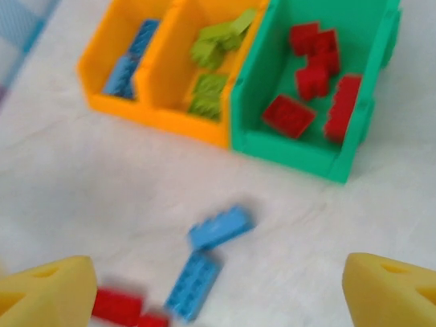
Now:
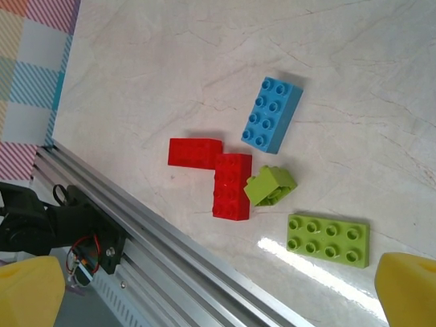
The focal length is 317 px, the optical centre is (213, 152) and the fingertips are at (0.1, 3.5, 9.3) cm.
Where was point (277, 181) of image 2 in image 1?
out of view
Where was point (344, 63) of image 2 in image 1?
[257, 253]
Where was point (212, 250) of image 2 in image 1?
out of view
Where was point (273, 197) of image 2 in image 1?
out of view
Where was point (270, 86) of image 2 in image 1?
[197, 262]
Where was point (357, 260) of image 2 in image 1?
out of view
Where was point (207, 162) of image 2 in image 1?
[128, 322]
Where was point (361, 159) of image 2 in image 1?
out of view
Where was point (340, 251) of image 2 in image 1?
out of view
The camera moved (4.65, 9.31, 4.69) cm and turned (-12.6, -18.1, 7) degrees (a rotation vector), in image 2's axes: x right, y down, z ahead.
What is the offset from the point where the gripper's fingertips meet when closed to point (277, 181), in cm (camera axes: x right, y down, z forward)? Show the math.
In image 1: out of view, so can't triangulate
Depth ≈ 25.8 cm
Right of the camera = (x - centre x) · depth / focal length = (277 - 213) · 25.8 / 317 = 5.2 cm
Down from the camera = (y - centre y) · depth / focal length = (181 - 152) · 25.8 / 317 = 2.4 cm
From the fingertips = (right, down, depth) - fingertips = (5.2, 2.4, 25.8) - (0.1, 3.5, 9.3) = (5.1, -1.1, 16.5) cm
Is that point where the fingertips would close? no
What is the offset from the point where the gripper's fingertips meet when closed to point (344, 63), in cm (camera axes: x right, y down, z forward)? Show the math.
In image 1: (257, 253)
Lens distortion: small
Corrected for the turn = (257, 253) rotated by (12.6, 18.1, -7) degrees = (372, 173)
Shift in y = 173 - 63 = 110 px
Pixels from centre = 173 - 152 = 21 px
Depth = (focal length · move down - pixels from centre · move ahead) / shift = (317 · 9.31 - 21 · 4.69) / 110 = (2951.27 - 98.49) / 110 = 2852.78 / 110 = 25.9 cm
Right of the camera = (x - centre x) · depth / focal length = (344 - 213) · 25.9 / 317 = 10.7 cm
Down from the camera = (y - centre y) · depth / focal length = (63 - 152) · 25.9 / 317 = -7.3 cm
From the fingertips = (right, down, depth) - fingertips = (10.7, -7.3, 25.9) - (0.1, 3.5, 9.3) = (10.6, -10.8, 16.6) cm
Is that point where the fingertips would close? no
